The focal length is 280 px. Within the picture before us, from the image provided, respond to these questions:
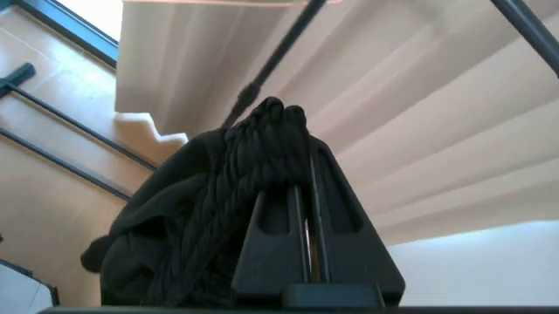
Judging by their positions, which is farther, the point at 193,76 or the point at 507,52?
the point at 193,76

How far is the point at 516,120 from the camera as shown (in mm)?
610

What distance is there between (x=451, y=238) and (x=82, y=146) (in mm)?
1463

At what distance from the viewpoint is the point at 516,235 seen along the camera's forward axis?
35.36 inches

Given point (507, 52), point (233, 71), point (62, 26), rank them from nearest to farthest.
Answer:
1. point (507, 52)
2. point (233, 71)
3. point (62, 26)

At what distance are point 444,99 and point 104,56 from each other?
53.32 inches

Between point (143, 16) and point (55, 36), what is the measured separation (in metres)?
0.689

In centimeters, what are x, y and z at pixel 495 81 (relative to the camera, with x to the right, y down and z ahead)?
(43.3, -14.9, 55.8)

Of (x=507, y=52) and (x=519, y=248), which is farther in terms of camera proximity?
(x=519, y=248)

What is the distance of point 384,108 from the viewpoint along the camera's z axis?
2.334 ft

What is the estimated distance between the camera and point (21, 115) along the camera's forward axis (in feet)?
3.376

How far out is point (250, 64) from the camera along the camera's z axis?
795mm

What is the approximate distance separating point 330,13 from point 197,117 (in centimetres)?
71.4

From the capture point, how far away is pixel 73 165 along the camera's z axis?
1.049m

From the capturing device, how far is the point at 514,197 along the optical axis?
80.2cm

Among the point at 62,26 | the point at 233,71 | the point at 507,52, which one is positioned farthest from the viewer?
the point at 62,26

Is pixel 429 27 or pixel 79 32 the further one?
pixel 79 32

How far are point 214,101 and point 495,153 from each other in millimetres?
850

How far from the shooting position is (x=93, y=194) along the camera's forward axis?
1042 millimetres

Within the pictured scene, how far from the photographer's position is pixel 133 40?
0.893 metres

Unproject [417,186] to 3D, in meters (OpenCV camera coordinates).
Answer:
(0.448, 0.095, 0.905)

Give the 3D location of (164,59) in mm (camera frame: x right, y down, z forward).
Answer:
(-368, -315, 917)

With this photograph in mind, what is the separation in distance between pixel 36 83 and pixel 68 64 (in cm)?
14.4
